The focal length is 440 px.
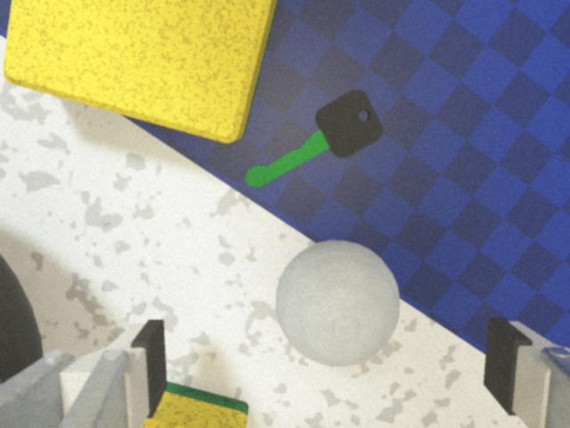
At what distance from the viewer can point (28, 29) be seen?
5.02 inches

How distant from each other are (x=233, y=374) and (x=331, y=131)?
0.348 feet

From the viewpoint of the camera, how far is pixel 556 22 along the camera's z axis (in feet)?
0.510

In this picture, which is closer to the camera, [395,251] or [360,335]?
[360,335]

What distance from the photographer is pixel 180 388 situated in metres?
0.180

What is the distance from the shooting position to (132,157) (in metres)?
0.164

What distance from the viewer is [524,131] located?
16.3 centimetres

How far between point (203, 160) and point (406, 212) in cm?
8.0

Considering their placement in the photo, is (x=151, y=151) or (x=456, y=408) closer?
(x=151, y=151)

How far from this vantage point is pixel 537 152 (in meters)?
0.165

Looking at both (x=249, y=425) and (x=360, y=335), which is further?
(x=249, y=425)

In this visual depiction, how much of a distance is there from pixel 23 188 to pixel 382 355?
0.155m

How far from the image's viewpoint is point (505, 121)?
0.162 meters

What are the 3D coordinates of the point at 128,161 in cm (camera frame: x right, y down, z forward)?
(-5.9, -2.0, 16.5)

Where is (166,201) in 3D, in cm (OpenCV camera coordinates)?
(-4.5, -0.5, 16.8)

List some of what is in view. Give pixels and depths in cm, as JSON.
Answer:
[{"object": "ball", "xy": [337, 303], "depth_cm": 13.2}, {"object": "key", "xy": [330, 135], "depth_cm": 16.0}]

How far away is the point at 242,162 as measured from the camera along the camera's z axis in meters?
0.165

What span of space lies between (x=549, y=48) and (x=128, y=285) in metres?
0.180
